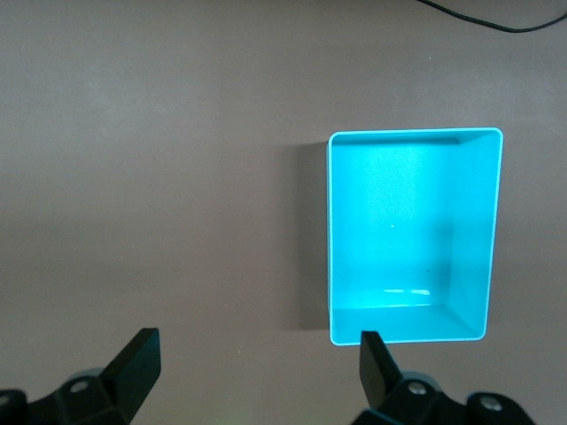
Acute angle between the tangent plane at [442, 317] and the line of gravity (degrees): 2
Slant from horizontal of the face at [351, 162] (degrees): 1
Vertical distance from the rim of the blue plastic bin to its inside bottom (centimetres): 9.4
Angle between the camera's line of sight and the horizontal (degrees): 79
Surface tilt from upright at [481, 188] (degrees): 4
